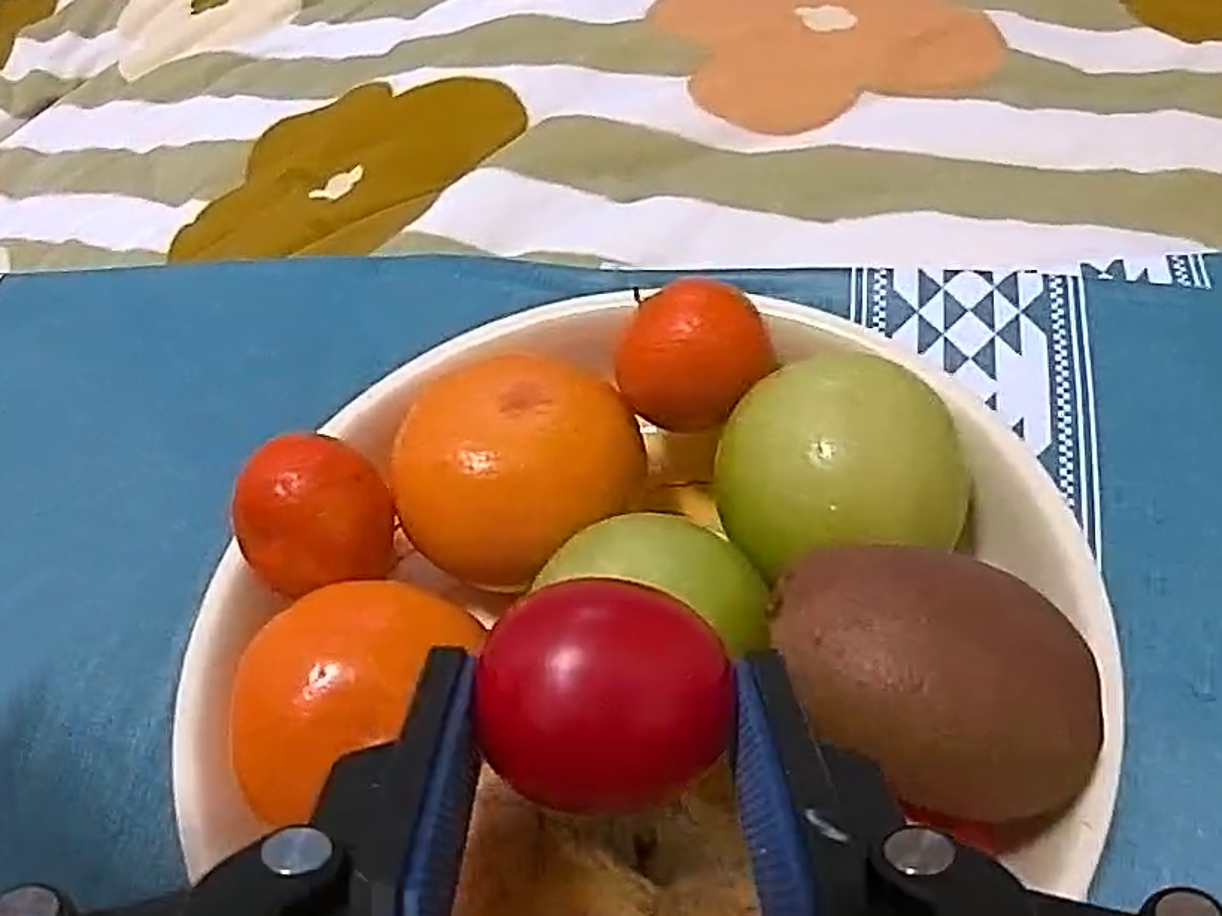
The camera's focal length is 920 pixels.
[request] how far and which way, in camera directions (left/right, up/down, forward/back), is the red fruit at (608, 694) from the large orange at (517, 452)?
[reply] 0.7 in to the right, 1.0 in down and 3.5 in back
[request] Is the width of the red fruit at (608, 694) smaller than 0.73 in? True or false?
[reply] False
